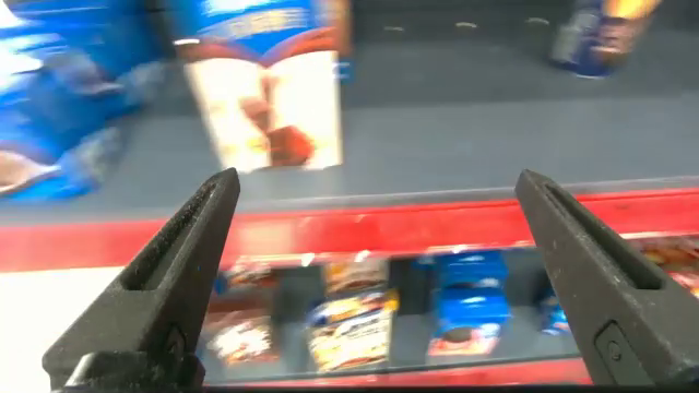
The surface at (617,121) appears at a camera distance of 11 inches.
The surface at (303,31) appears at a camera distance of 8 inches.
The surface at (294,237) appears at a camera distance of 10 inches.
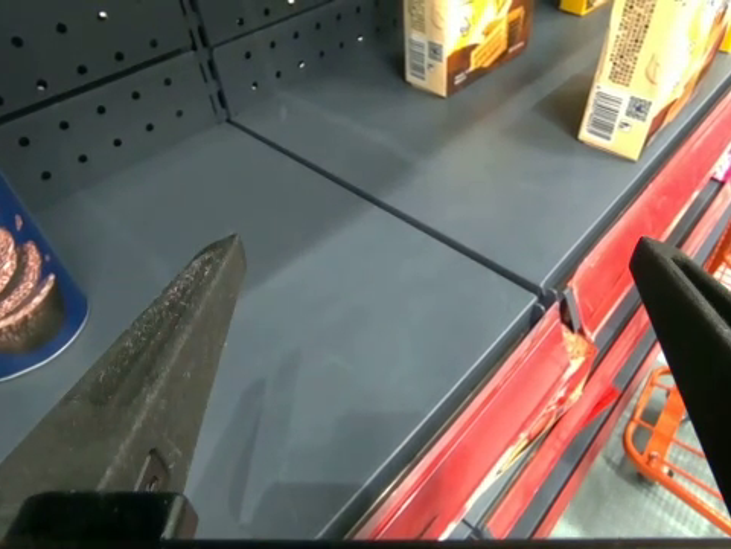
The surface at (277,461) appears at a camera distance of 8 inches.
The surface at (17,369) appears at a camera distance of 10 inches.
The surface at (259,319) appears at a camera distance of 10 inches.
